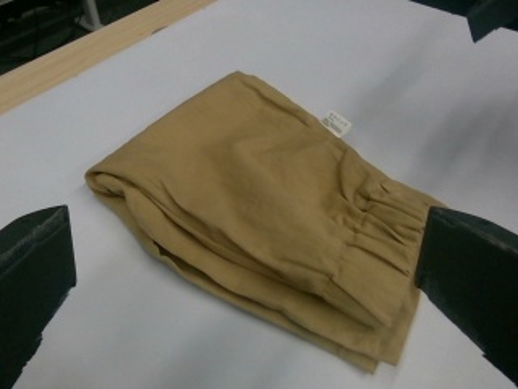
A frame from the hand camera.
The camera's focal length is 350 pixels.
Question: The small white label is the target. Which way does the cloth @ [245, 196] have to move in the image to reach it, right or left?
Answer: Right

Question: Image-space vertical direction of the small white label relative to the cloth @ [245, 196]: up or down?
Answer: Up

